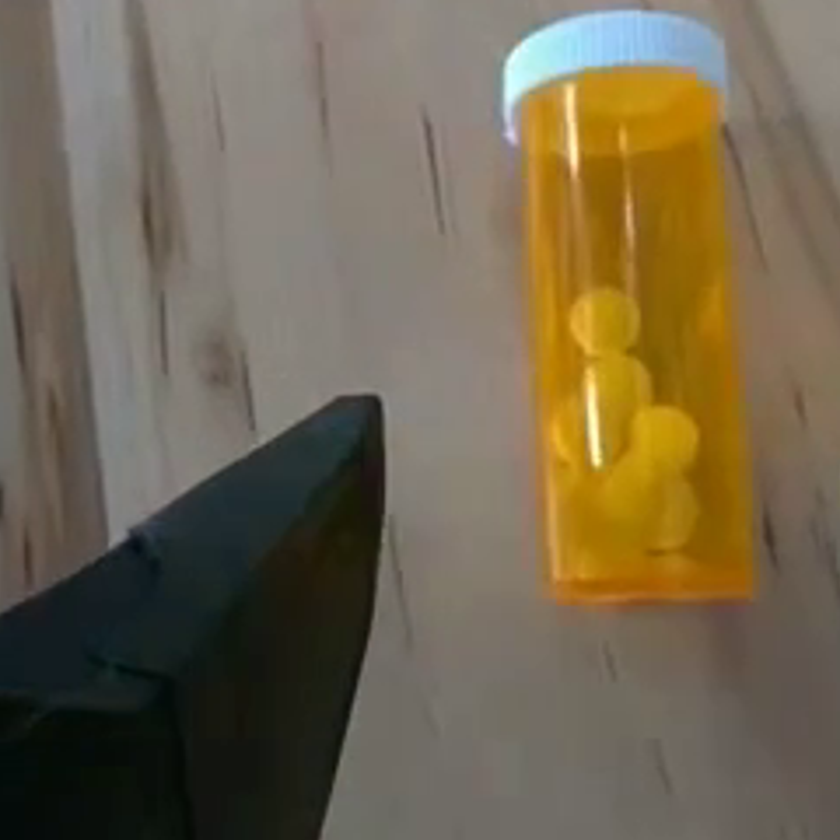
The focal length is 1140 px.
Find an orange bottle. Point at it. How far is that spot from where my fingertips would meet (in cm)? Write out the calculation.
Where the fingertips would meet: pixel (641, 456), depth ~ 11.0 cm
Orange bottle: pixel (617, 75), depth ~ 12.8 cm
Forward = object depth - fingertip depth = 12.8 - 11.0 = 1.8 cm
Right of the fingertips ~ -0.1 cm
Down from the fingertips ~ -4.0 cm
Total distance = sqrt(forward**2 + right**2 + down**2) = sqrt(1.8**2 + (-0.1)**2 + (-4.0)**2) = 4.4 cm
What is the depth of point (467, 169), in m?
0.146
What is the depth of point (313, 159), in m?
0.147
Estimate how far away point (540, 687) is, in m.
0.124
